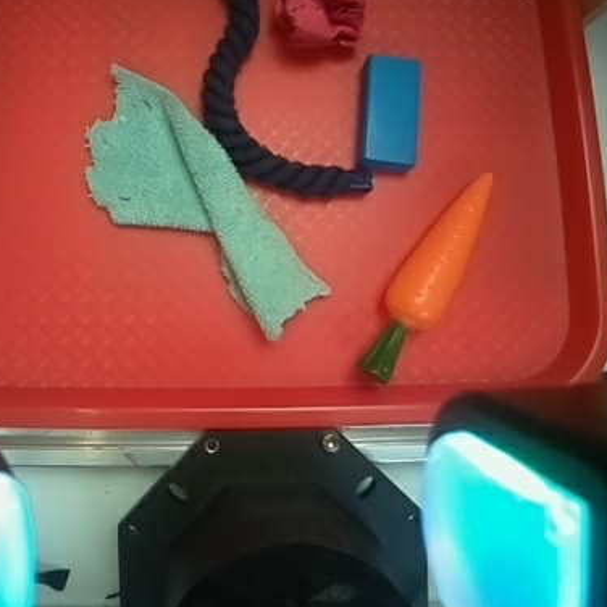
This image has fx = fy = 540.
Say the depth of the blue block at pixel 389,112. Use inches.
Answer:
11.9
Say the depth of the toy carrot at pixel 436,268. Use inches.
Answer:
11.4
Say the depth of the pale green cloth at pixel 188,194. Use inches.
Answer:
12.0
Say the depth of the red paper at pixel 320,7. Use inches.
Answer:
11.9
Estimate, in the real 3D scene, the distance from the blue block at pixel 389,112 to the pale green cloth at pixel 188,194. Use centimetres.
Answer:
12.5
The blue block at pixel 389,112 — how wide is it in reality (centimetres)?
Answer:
3.3
